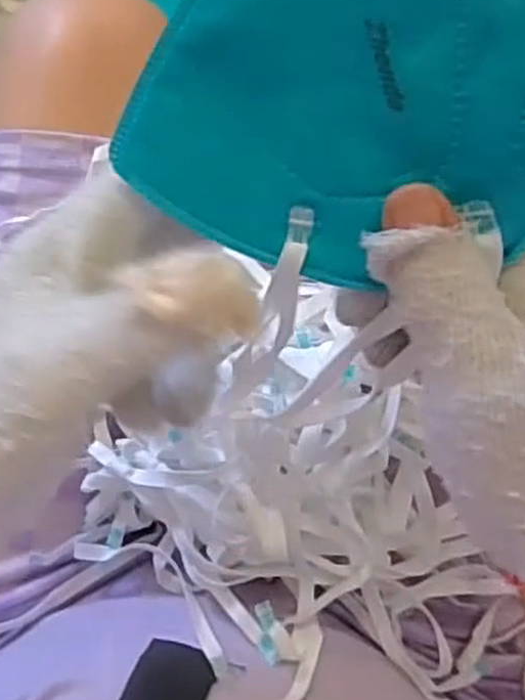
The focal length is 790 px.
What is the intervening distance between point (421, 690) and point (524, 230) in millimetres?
252

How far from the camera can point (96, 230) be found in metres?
0.237

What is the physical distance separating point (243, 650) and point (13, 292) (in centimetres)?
20.7

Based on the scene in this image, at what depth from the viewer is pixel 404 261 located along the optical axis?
217mm

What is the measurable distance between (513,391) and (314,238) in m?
0.067

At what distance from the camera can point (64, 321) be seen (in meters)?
0.208

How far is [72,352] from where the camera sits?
0.205 m

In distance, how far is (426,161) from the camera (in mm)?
217

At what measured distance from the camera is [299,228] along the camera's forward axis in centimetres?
23.4

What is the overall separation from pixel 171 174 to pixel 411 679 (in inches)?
10.72

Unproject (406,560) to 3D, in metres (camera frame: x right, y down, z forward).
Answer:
(0.063, 0.093, 0.390)

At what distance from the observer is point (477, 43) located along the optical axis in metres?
0.196

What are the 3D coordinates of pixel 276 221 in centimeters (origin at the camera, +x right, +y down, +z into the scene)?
(0.4, -3.9, 23.3)

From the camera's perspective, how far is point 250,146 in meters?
0.222

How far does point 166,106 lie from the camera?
219 millimetres

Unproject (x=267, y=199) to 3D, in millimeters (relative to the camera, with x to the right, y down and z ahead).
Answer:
(1, -45, 229)
